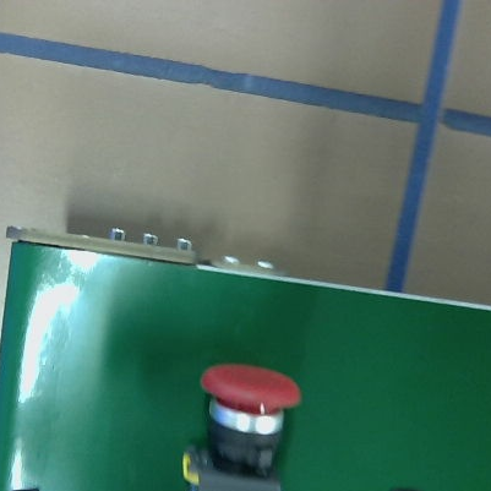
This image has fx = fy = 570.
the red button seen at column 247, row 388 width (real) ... 0.020 m
